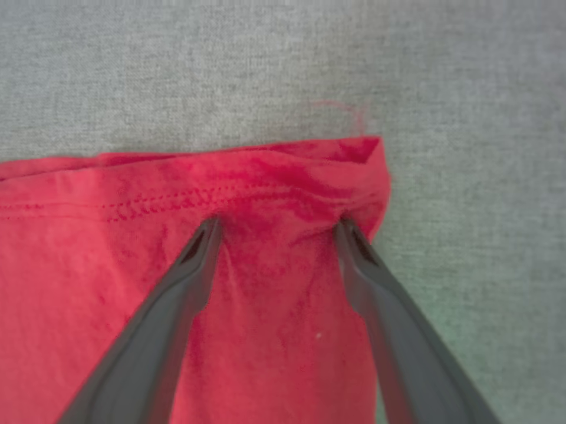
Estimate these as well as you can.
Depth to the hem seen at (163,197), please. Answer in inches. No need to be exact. approx. 5 inches
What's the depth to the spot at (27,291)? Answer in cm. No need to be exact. approx. 13 centimeters
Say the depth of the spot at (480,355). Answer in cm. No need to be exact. approx. 11 centimeters
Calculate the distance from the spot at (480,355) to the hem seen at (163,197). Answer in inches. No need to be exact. approx. 5 inches
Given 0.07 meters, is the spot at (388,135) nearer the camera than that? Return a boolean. false
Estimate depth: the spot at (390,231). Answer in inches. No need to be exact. approx. 4 inches
